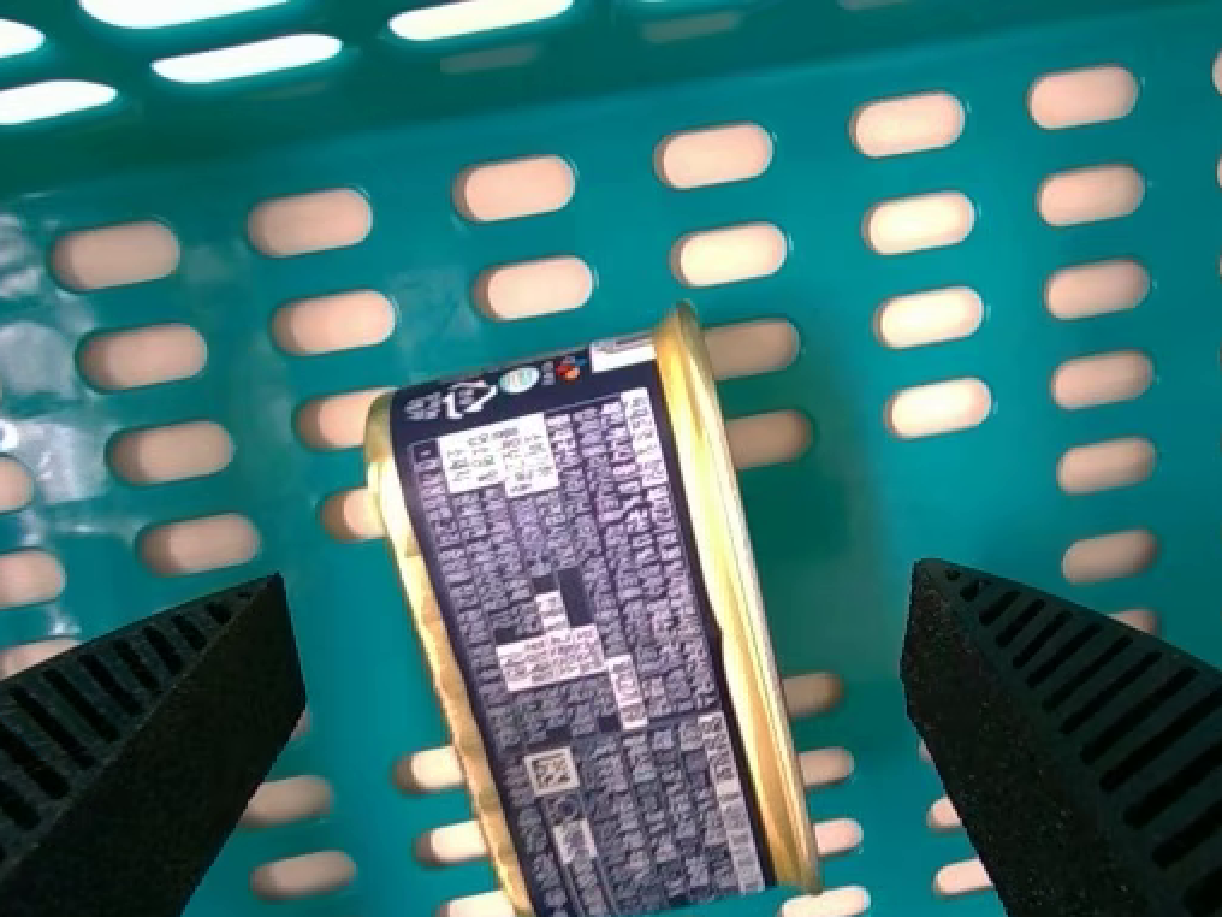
Give me the longest visible dimension of the can at 556,494.
about 8.6 centimeters
Is the can at 556,494 or the teal basket at 1074,311 the nearer one?
the can
Determine the physical width of the can at 556,494.
about 4.8 centimeters
